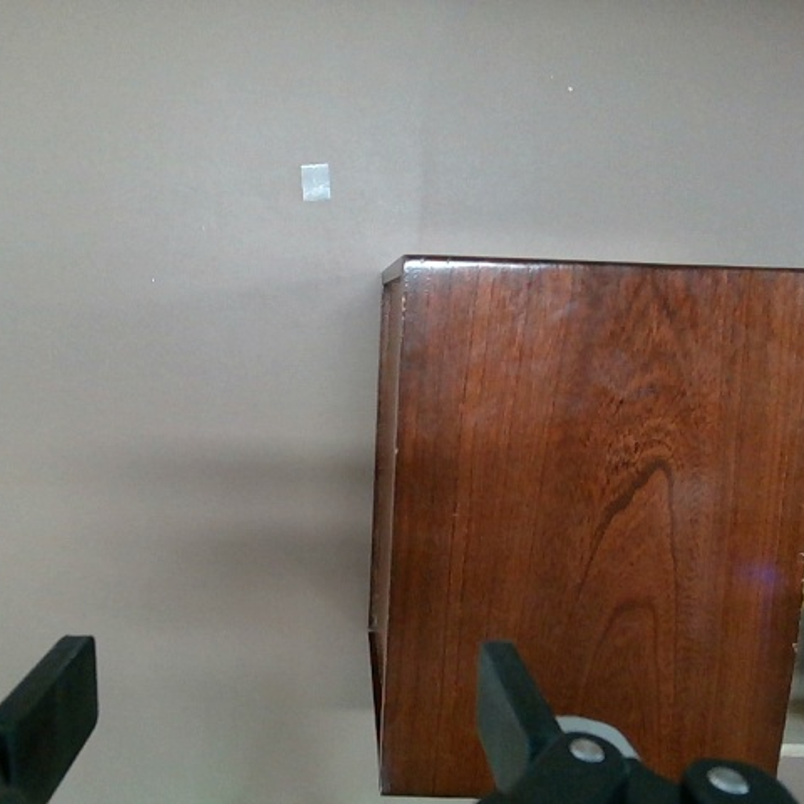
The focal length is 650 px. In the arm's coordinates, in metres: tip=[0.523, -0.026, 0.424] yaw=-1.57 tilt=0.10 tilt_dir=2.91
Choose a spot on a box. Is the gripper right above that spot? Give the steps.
Box: pixel (593, 536)
Going straight down, the gripper lands at: (329, 391)
Gap right in the picture ≈ 0.163 m
Gap up in the picture ≈ -0.057 m
Picture right, in the arm's axes = (cos(yaw), sin(yaw)) = (cos(-1.57), sin(-1.57)) = (0.001, -1.000)
Picture up, in the arm's axes = (-sin(yaw), cos(yaw)) = (1.000, 0.001)
Move = gap right * picture right + gap up * picture up = 0.163 * (0.001, -1.000) + (-0.057) * (1.000, 0.001) = (-0.057, -0.163) m
Target = tip + move = (0.523, -0.026) + (-0.057, -0.163) = (0.466, -0.189) m
Length of the move = sqrt((-0.057)^2 + (-0.163)^2) = 0.173 m
Lined up (within 0.02 m)? 0.173 >= 0.02, so no
